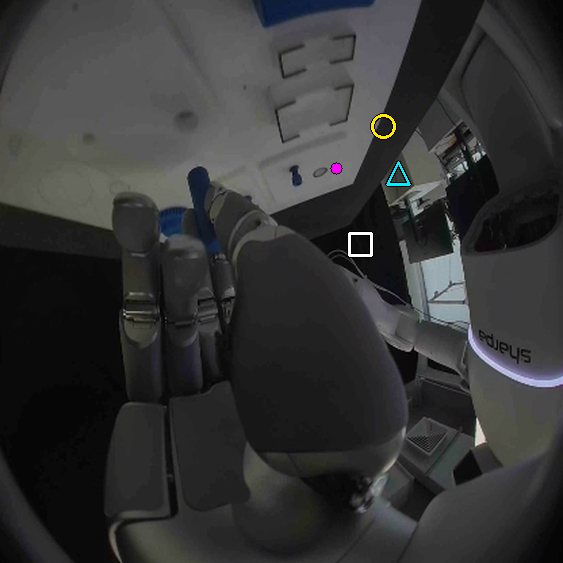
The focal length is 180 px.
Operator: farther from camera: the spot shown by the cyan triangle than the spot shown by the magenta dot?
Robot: yep
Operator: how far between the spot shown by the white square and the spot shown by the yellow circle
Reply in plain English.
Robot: Roughly 4.3 feet.
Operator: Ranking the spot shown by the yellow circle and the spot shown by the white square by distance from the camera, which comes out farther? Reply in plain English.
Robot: The more distant is the spot shown by the white square.
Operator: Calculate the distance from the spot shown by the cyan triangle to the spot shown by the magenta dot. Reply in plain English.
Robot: Roughly 5.0 feet in a straight line.
